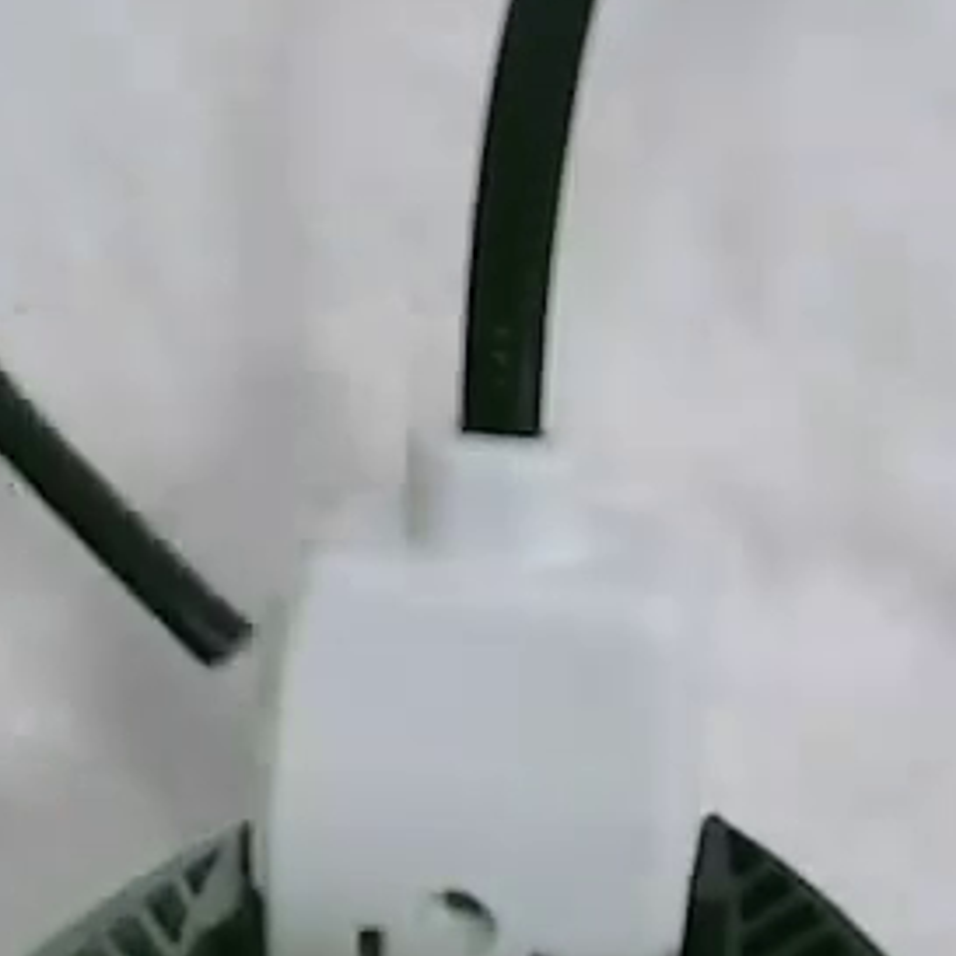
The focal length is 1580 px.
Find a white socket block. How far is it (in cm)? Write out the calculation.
Location: (481, 821)
Opposite edges: (262, 807), (692, 836)
Apparent span = sqrt((692 - 262)^2 + (836 - 807)^2) = 431 px
Physical span: about 2.8 cm
Distance = focal length * physical span / apparent span = 1580 * 2.8 / 431 = 10.3 cm
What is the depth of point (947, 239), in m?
0.123
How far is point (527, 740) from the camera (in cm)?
10.2
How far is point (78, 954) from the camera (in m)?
0.107
